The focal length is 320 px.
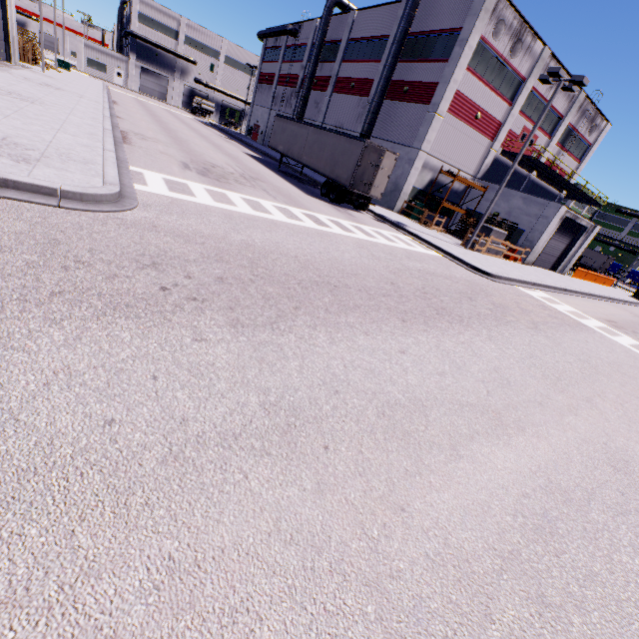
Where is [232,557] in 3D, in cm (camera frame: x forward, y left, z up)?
(229, 63, -170)

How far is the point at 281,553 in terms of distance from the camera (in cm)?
241

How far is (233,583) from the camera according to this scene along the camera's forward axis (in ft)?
7.09

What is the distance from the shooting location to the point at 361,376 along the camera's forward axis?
4801mm

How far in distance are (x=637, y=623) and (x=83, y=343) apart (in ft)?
19.9

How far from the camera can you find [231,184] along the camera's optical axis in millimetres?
14453

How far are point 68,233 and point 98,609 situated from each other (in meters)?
5.74

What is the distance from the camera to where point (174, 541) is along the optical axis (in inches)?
88.7

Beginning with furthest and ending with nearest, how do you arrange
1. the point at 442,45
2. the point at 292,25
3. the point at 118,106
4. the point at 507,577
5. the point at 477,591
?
the point at 292,25 > the point at 118,106 > the point at 442,45 > the point at 507,577 > the point at 477,591

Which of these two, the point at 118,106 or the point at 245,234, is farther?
the point at 118,106

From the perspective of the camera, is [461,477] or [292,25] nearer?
[461,477]

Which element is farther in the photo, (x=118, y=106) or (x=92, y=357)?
(x=118, y=106)

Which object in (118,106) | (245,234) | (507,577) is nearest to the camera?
(507,577)

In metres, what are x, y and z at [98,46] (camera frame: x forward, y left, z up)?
(58.44, 40.45, 49.95)

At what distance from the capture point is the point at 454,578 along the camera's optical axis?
2.70 metres

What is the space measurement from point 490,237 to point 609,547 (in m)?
21.6

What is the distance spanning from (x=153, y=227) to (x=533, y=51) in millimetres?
32915

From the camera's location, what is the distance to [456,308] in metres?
9.68

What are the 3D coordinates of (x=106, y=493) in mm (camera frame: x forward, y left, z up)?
(2361, 1575, -1288)

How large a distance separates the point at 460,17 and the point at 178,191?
25276mm

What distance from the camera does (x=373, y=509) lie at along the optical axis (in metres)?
2.99

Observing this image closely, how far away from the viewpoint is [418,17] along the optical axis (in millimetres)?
25281

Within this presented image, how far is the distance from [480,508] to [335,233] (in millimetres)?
11176
